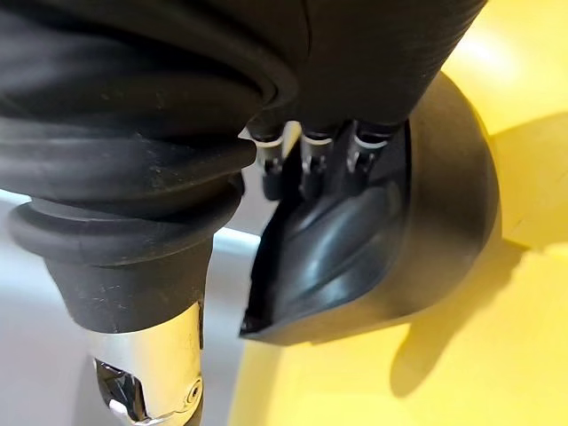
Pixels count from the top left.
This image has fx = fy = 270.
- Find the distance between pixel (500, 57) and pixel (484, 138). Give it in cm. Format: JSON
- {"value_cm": 3.5}
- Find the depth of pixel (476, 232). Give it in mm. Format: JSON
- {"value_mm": 101}
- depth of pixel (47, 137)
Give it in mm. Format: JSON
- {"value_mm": 44}
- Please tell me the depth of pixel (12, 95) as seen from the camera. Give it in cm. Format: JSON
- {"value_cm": 3.8}
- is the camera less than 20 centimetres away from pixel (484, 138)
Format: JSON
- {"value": true}
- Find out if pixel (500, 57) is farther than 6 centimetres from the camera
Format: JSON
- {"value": true}
